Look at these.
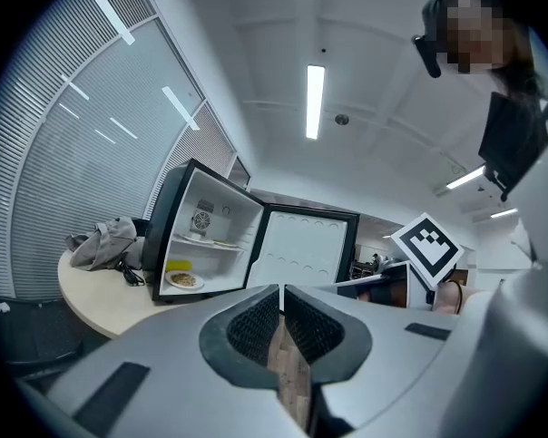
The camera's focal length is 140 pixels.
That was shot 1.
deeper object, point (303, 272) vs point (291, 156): point (291, 156)
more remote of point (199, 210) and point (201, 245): point (199, 210)
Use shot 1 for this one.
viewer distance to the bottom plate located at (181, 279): 17.1 in
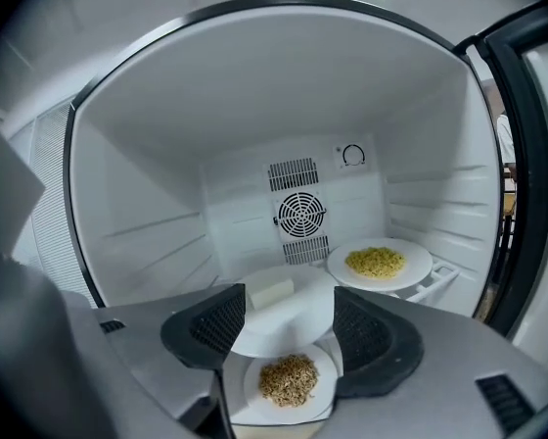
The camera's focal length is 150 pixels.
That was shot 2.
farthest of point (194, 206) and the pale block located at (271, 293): point (194, 206)
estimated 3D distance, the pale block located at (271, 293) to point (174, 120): 8.3 in
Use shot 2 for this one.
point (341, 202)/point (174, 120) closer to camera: point (174, 120)
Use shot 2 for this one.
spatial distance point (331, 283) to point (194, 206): 9.3 in
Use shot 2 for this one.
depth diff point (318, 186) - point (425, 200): 4.0 in
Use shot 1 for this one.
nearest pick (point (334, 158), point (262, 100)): point (262, 100)
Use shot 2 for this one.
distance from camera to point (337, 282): 6.5 in
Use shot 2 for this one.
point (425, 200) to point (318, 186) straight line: 6.8 in
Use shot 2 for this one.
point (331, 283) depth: 6.5 in
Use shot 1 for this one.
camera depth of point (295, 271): 20.3 in
